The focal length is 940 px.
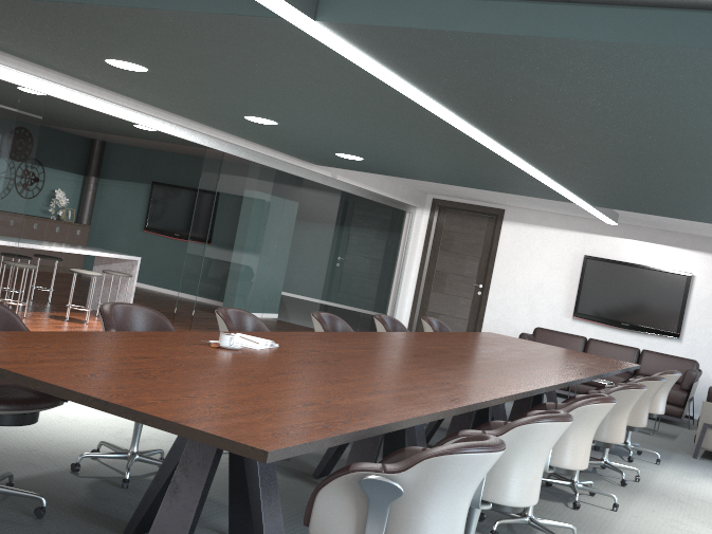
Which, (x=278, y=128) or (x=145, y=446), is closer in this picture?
(x=145, y=446)

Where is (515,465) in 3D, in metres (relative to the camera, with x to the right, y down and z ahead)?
(0.58, 0.73, 3.47)

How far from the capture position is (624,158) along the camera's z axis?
5447 mm

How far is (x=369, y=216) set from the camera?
38.3ft

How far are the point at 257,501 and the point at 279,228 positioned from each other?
652 centimetres

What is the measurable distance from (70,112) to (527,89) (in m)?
6.28

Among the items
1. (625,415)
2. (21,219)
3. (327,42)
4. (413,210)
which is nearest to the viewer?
(327,42)

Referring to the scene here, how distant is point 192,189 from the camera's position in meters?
14.5

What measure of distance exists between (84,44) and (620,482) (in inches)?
174

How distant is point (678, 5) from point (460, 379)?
209cm

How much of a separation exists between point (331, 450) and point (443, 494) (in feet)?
7.83

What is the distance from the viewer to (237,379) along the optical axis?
10.6ft

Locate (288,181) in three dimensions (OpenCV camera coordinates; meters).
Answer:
(-0.70, -0.88, 9.65)

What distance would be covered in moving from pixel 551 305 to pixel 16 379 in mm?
10329

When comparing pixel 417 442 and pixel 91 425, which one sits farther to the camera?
pixel 91 425

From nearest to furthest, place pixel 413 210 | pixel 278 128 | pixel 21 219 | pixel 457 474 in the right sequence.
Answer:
pixel 457 474 → pixel 21 219 → pixel 278 128 → pixel 413 210

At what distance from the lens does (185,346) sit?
3.78 m

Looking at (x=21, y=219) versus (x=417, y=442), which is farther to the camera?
(x=21, y=219)

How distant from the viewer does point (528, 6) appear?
317 centimetres

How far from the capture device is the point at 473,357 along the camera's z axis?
5.82 metres

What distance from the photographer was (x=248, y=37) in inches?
158

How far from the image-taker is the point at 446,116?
5.05 m

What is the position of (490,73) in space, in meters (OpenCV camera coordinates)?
(0.55, -0.79, 3.85)
